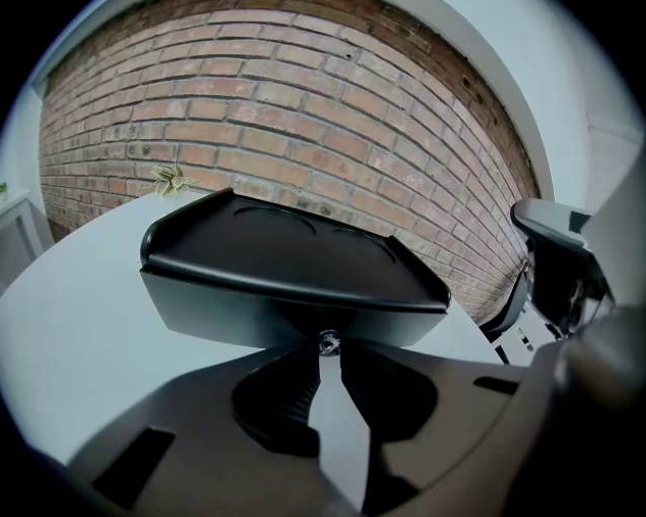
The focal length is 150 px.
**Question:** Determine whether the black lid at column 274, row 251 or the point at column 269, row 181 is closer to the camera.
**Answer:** The black lid at column 274, row 251.

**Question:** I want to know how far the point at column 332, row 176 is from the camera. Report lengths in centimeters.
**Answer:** 35.2 cm.

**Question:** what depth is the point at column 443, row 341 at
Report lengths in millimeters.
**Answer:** 177 mm.

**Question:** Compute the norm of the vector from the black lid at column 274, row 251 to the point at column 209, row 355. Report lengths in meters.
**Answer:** 0.106 m.

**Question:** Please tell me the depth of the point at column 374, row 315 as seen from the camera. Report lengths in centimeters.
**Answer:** 11.1 cm.

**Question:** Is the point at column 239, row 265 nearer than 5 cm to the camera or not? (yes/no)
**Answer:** No.

